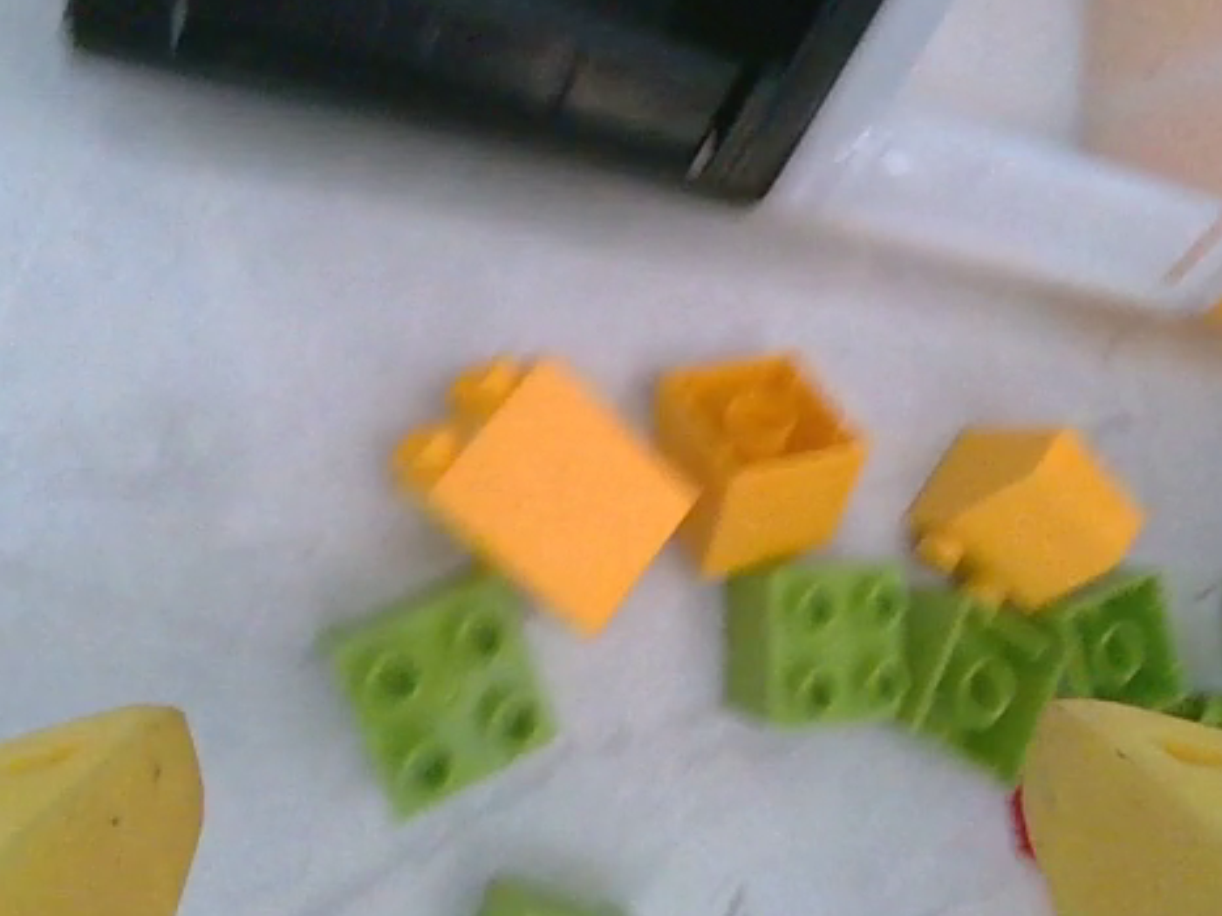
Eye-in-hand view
Which side of the frame should the arm head for if it wants to avoid the lime green brick at (1116, 629): left or right?
[1] right [2] left
[2] left
With x counting up from the image's left edge, would assigning the lime green brick at (1116, 629)'s x to the square green brick at (435, 673) by mistake give an x that is too small or too large?
[1] too large [2] too small
[1] too large
